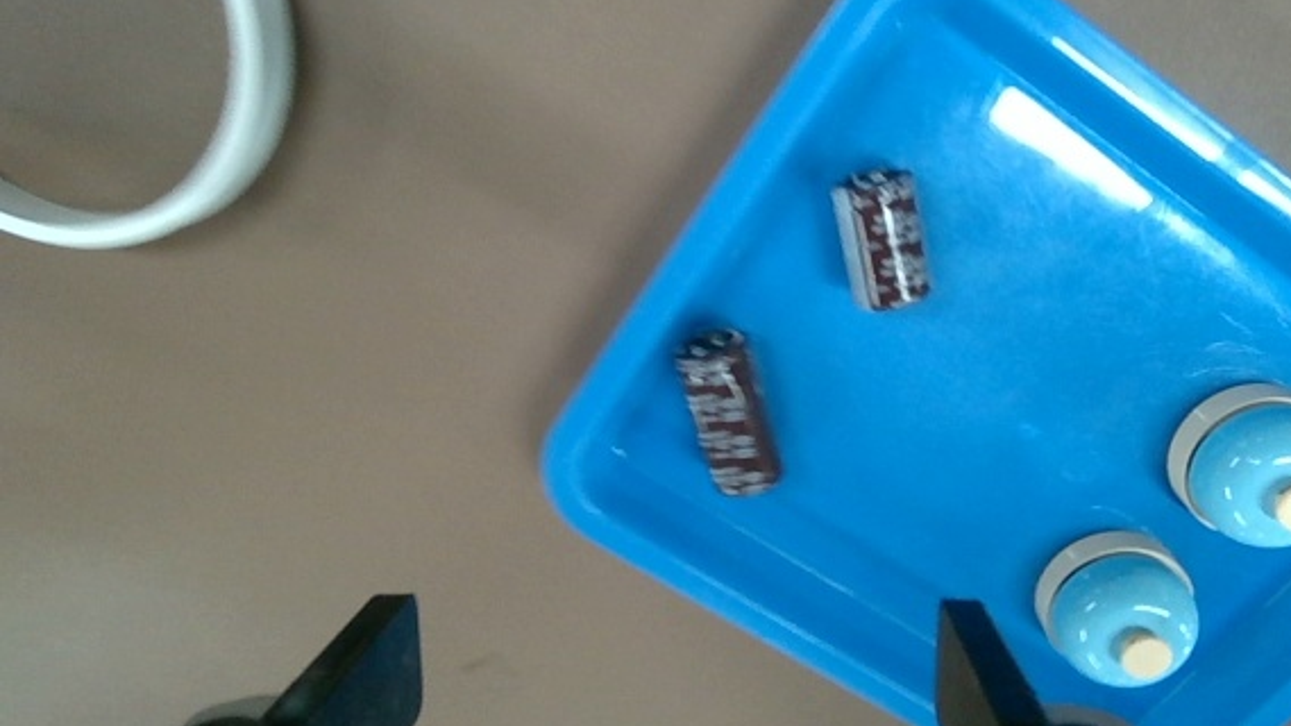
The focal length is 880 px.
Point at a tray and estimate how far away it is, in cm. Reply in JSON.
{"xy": [1131, 264], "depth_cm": 34.0}
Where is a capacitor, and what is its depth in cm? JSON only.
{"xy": [713, 361], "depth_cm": 32.9}
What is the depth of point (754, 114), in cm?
32.7
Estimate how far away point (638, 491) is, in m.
0.37
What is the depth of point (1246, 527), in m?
0.34
